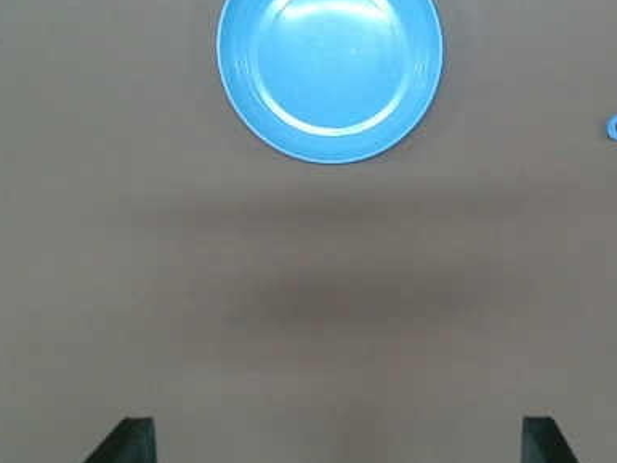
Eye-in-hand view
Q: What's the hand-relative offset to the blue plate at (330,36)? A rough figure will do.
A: 35 millimetres left, 171 millimetres up and 410 millimetres forward
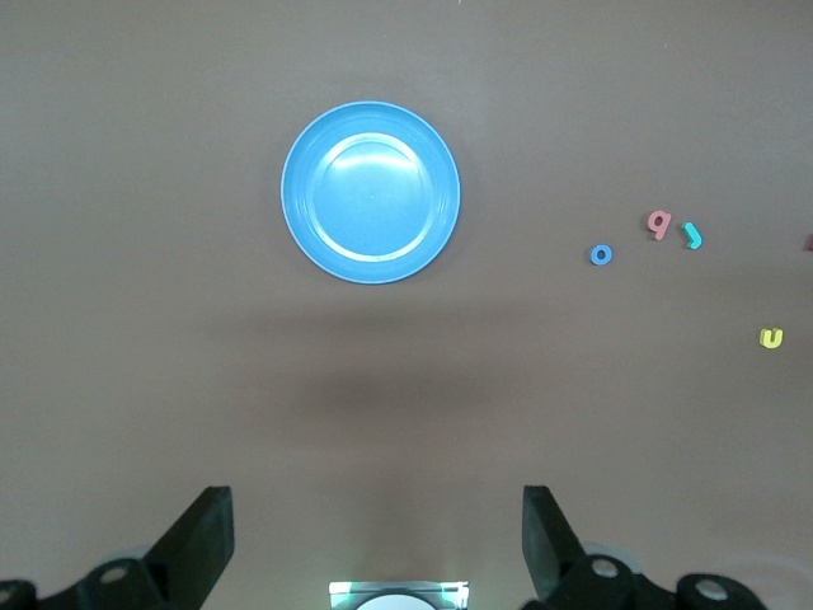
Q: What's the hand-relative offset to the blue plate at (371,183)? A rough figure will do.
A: 35 millimetres left, 171 millimetres up and 410 millimetres forward
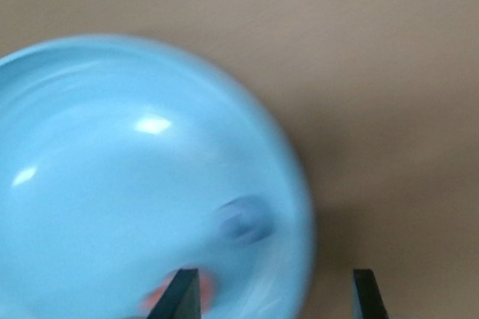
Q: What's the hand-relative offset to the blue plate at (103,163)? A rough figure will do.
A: 92 millimetres left, 35 millimetres up and 68 millimetres forward
